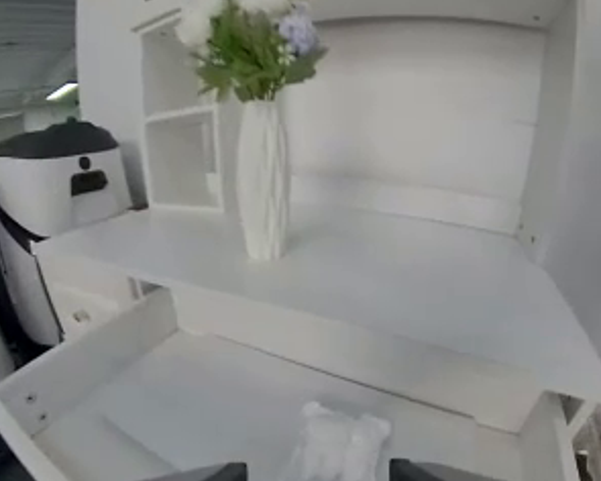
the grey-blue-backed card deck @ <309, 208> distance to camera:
Can't see any grey-blue-backed card deck
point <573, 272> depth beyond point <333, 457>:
290 millimeters
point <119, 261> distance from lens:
452 millimeters
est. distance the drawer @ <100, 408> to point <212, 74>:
424 millimeters
